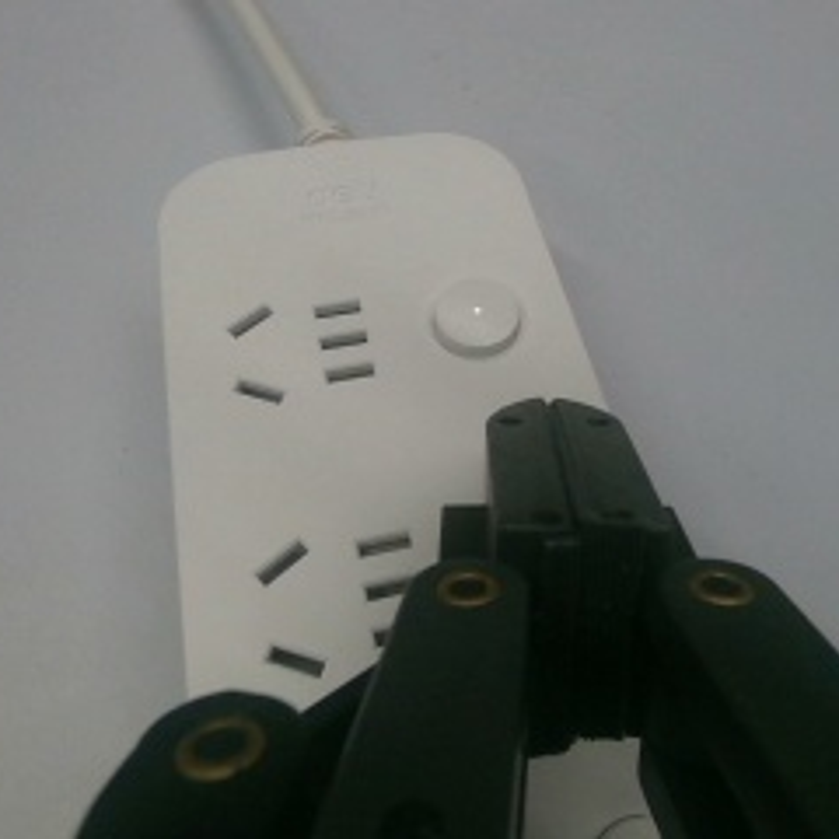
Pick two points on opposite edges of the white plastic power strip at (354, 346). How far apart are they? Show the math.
Actual size ≈ 6.6 cm
Opposite edges: (167, 359), (579, 332)
Apparent size = √((579 - 167)² + (359 - 332)²) = 413 px
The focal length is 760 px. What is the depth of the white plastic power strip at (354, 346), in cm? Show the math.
Distance = focal length · actual size / apparent size = 760 · 6.6 / 413 = 12.1 cm
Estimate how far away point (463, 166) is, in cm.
14.3
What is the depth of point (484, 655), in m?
0.061
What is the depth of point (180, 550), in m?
0.104
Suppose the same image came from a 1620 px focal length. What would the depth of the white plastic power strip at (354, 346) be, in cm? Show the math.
Distance = focal length · actual size / apparent size = 1620 · 6.6 / 413 = 25.9 cm
